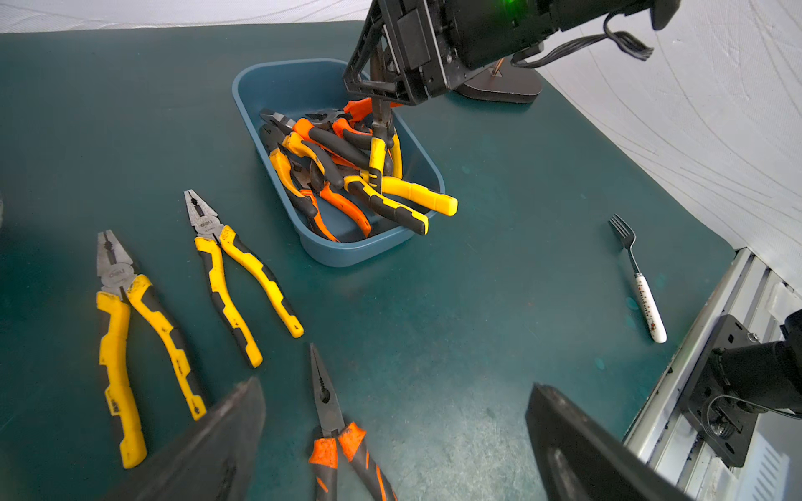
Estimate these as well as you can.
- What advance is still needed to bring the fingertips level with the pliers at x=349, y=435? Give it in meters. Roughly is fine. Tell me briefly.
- The approach depth from the fingertips to the pliers at x=349, y=435 is about 0.07 m.
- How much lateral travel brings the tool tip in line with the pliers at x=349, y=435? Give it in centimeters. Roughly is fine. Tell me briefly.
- Taken left-right from the claw, the pliers at x=349, y=435 is located 4 cm to the left.
